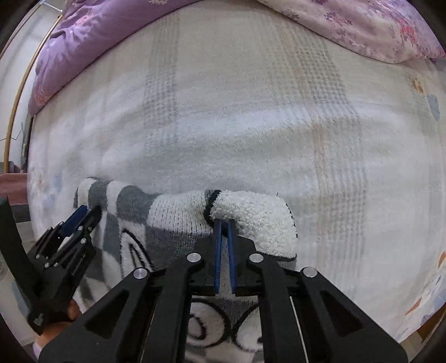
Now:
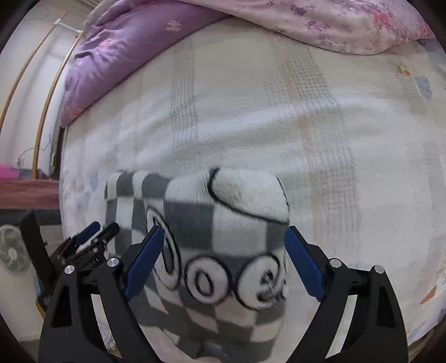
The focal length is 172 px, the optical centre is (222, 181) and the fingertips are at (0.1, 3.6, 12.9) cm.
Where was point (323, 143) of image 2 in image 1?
[338, 161]
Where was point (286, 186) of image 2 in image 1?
[290, 211]
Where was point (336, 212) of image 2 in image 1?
[342, 240]
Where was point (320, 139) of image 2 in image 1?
[334, 155]
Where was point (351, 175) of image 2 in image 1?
[362, 200]
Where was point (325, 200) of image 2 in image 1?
[332, 228]
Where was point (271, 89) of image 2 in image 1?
[279, 84]
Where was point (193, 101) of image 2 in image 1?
[173, 91]
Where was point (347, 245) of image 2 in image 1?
[348, 273]
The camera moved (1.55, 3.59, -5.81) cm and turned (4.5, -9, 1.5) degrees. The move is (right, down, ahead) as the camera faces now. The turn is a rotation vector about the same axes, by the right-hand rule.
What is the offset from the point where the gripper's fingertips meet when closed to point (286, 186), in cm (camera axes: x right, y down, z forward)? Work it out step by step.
In image 1: (290, 211)
Lens distortion: small
Without the rotation = (290, 211) rotated by (-4.5, 9, -1.5) degrees = (326, 226)
Parallax in x = 326 - 286 = 40 px
Pixels from centre = 326 - 222 = 104 px
Depth = (focal length × move right - pixels from centre × move ahead) / parallax = (172 × 1.55 - 104 × (-5.81)) / 40 = (266.6 - (-604.24)) / 40 = 870.84 / 40 = 21.8 cm
Right of the camera ≈ 8.5 cm
Down from the camera ≈ 0.6 cm
From the fingertips = (right, down, depth) - fingertips = (8.5, 0.6, 21.8) - (0.1, 3.6, 12.9) = (8.4, -3.0, 8.9) cm
If I closed now, would that point be between the fingertips? no
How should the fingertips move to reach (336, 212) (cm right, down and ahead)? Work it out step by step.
In image 1: (342, 240)
Lens distortion: too large to triangulate
Estimated depth ≈ 18.4 cm
Right of the camera ≈ 14.8 cm
Down from the camera ≈ 4.0 cm
From the fingertips = (right, down, depth) - fingertips = (14.8, 4.0, 18.4) - (0.1, 3.6, 12.9) = (14.7, 0.4, 5.5) cm
If I closed now, would that point be between the fingertips? no
